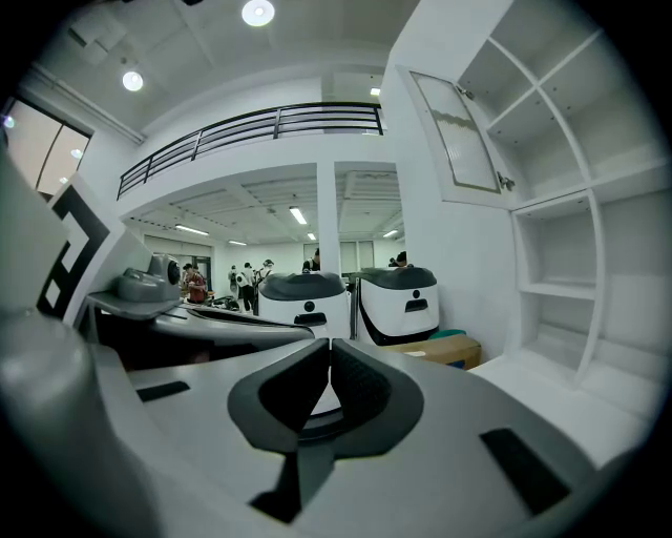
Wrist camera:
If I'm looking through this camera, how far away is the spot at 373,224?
Depth: 14.9 feet.
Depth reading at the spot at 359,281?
About 3.8 feet from the camera.
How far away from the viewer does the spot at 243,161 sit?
5.6 feet or so.
